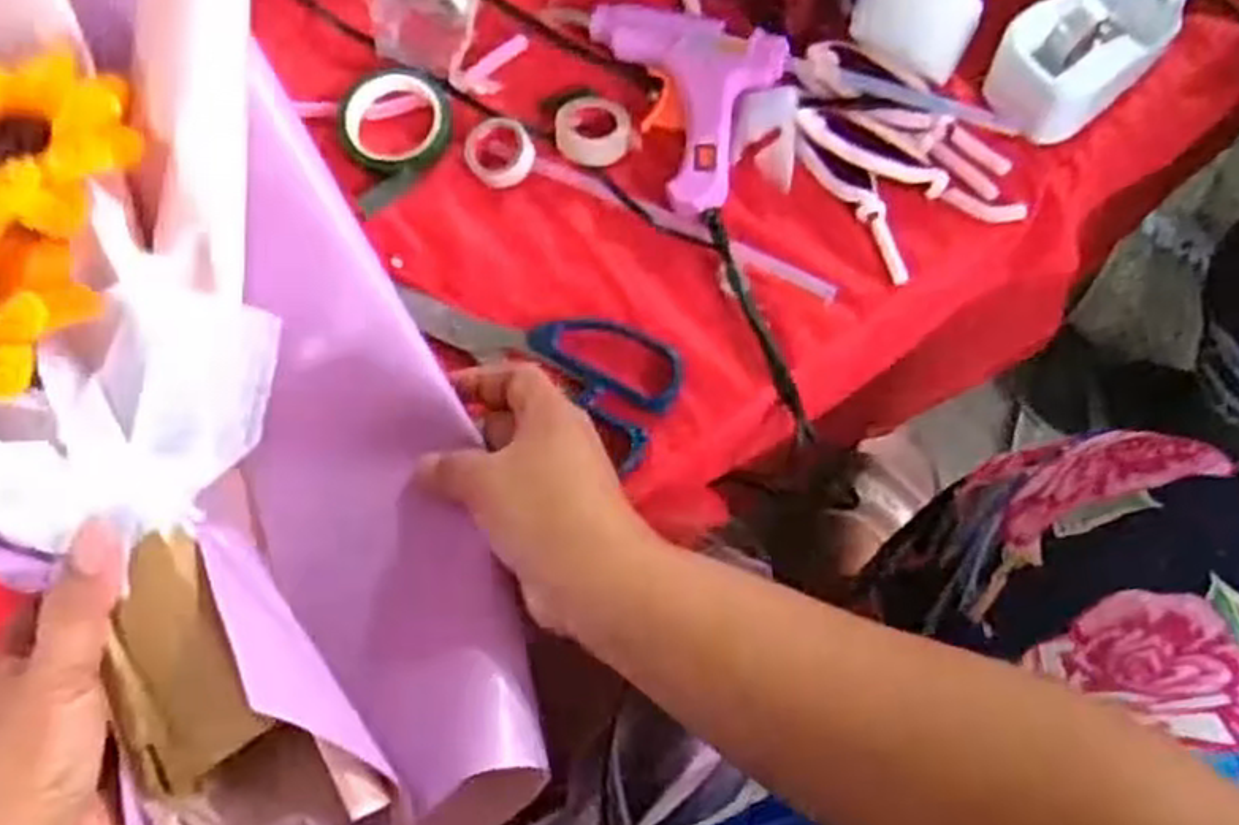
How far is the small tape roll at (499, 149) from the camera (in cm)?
56.5
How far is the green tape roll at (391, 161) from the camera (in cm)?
56.8
